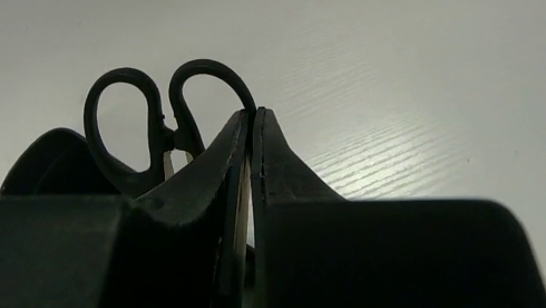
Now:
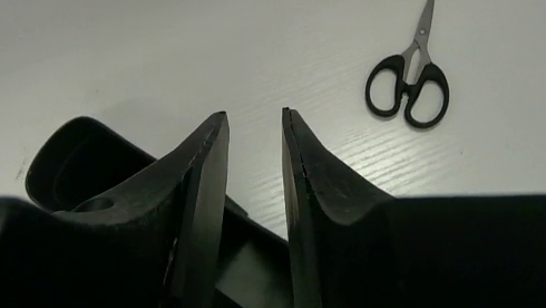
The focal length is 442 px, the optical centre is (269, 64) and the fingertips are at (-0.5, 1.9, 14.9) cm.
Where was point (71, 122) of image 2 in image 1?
[48, 134]
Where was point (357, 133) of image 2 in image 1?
[356, 140]
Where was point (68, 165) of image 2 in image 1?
[46, 180]
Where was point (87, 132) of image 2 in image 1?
[65, 145]
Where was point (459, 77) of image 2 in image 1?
[466, 79]
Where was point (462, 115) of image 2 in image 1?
[469, 118]
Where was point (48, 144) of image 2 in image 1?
[23, 158]
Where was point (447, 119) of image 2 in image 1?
[453, 124]
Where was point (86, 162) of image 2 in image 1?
[66, 176]
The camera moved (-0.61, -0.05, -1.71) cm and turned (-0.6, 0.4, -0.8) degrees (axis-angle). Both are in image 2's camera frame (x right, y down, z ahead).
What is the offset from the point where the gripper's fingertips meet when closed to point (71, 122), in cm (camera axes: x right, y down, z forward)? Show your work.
Match in image 1: (48, 134)
Lens distortion: small
Corrected for the turn = (48, 134) rotated by (0.6, -0.4, 0.8) degrees = (44, 126)
Parallax in x = 44 − 71 = -27 px
Pixels from centre = 44 − 269 = -225 px
Depth = (focal length × move right − pixels from centre × move ahead) ÷ parallax = (442 × (-0.61) − (-225) × (-1.71)) ÷ (-27) = (-269.62 − 384.75) ÷ (-27) = -654.37 ÷ (-27) = 24.2 cm
Right of the camera = (x − centre x) × depth ÷ focal length = (71 − 269) × 24.2 ÷ 442 = -10.8 cm
Down from the camera = (y − centre y) × depth ÷ focal length = (122 − 64) × 24.2 ÷ 442 = 3.2 cm
Offset = (right, down, depth) − fingertips = (-10.8, 3.2, 24.2) − (-0.5, 1.9, 14.9) = (-10.3, 1.3, 9.3) cm
Would closing now pinch that exact spot? no
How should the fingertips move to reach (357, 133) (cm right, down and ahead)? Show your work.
Match in image 1: (356, 140)
Lens distortion: small
Corrected for the turn = (356, 140) rotated by (0.6, -0.4, 0.8) degrees = (352, 136)
Parallax in x = 352 − 357 = -5 px, too small to triangulate
Depth ≈ 31.3 cm
Right of the camera = (x − centre x) × depth ÷ focal length = (357 − 269) × 31.3 ÷ 442 = 6.2 cm
Down from the camera = (y − centre y) × depth ÷ focal length = (133 − 64) × 31.3 ÷ 442 = 4.9 cm
Offset = (right, down, depth) − fingertips = (6.2, 4.9, 31.3) − (-0.5, 1.9, 14.9) = (6.7, 3.0, 16.4) cm
Would closing now pinch that exact spot? no
